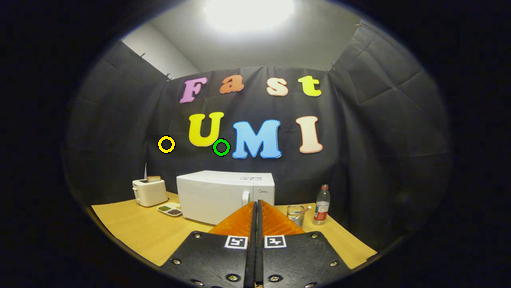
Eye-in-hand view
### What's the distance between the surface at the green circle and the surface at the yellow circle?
505 mm

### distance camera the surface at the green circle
891 mm

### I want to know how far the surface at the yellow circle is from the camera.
876 mm

